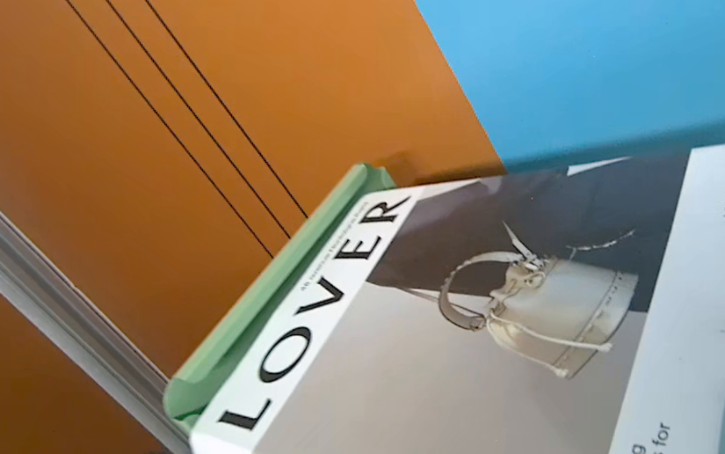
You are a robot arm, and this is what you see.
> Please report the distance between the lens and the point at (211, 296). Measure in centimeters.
about 71.2 centimeters
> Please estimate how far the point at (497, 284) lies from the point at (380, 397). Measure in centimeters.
about 6.8 centimeters
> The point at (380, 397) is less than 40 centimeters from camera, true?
yep
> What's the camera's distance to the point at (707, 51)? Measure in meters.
about 0.315 meters
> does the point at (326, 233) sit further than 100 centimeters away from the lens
nope
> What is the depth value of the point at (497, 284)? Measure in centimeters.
about 26.9 centimeters
